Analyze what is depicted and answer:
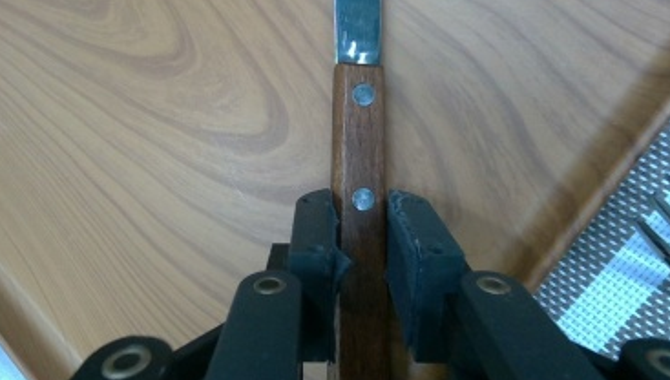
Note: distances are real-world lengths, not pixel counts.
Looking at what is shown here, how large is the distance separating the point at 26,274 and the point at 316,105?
0.135m

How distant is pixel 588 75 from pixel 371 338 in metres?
0.084

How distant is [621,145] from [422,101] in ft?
0.158

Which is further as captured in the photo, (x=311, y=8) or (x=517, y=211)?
(x=311, y=8)

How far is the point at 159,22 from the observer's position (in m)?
0.142

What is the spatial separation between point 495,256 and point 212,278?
0.085 meters

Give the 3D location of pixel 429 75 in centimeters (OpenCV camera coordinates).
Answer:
(2.6, -3.2, 11.2)

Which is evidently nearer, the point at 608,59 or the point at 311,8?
the point at 608,59

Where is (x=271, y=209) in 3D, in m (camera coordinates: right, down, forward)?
(-0.020, 0.006, 0.122)

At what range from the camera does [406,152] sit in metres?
0.110

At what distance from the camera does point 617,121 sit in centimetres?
9.7

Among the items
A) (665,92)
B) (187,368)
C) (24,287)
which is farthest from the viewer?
(24,287)

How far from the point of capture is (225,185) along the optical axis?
0.420 feet

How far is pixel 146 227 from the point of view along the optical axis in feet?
0.447

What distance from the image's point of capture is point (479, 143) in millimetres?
106

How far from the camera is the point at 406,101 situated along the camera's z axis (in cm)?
11.3

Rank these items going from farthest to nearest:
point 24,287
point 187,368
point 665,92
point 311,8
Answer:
point 24,287 → point 311,8 → point 665,92 → point 187,368

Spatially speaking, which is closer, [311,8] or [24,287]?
[311,8]

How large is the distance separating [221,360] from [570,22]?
4.41 inches

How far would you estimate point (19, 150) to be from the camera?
15.9 cm

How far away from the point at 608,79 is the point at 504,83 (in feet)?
0.078

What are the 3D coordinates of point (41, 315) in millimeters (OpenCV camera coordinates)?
(-114, 48, 149)

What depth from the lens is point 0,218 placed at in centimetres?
16.0
